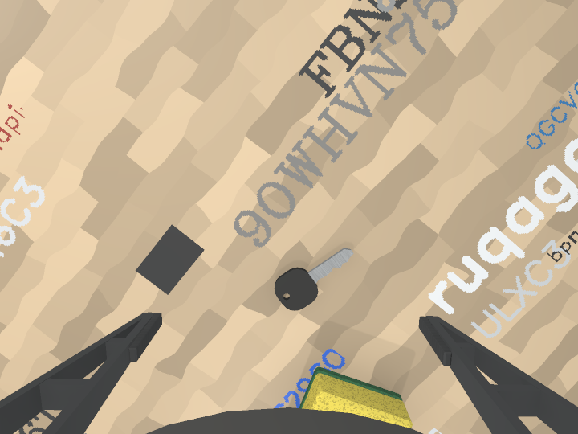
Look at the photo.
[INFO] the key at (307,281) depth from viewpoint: 0.25 meters
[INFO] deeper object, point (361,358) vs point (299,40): Point (361,358)
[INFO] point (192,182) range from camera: 0.24 meters
